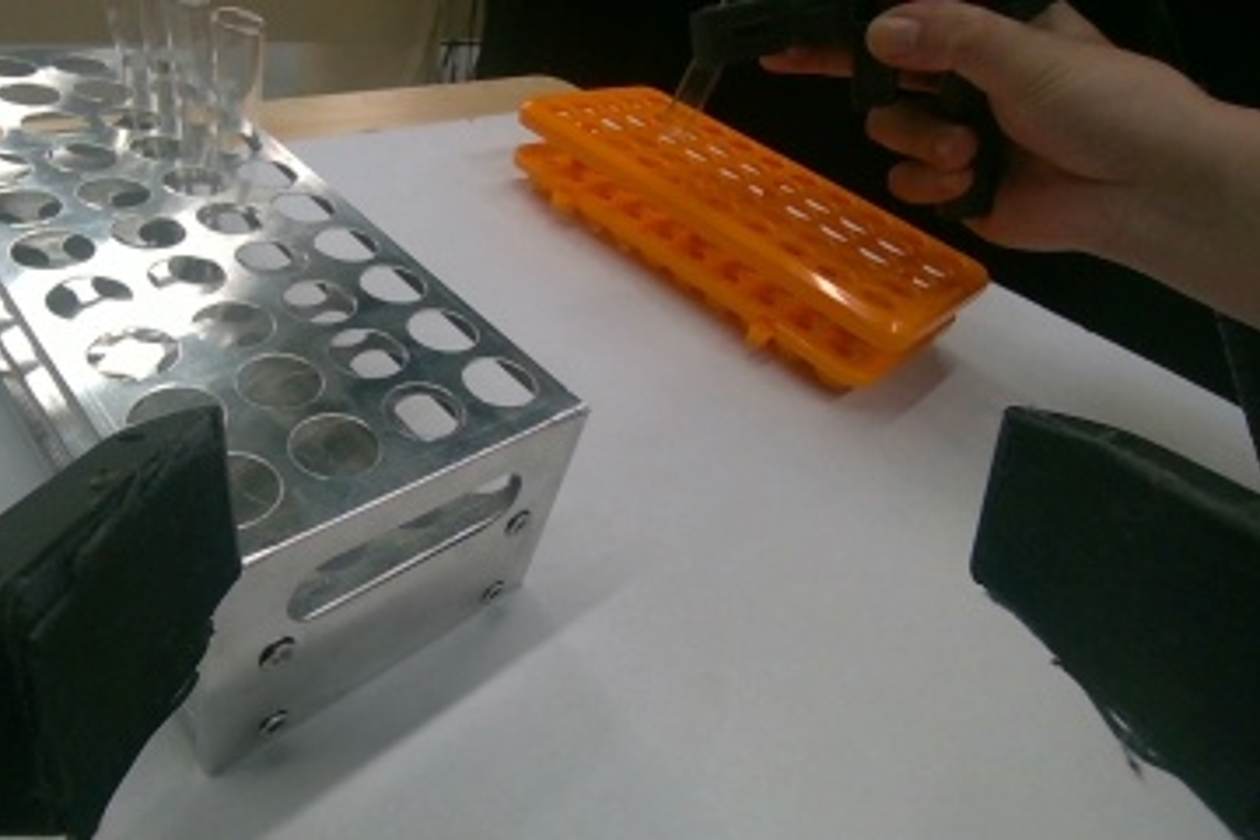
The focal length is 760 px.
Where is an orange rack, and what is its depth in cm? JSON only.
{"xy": [841, 288], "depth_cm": 33.3}
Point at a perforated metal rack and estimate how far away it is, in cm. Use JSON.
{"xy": [166, 285], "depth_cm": 18.6}
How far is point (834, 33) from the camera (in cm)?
30.3
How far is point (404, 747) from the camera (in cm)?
18.8
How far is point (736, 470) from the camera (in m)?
0.30
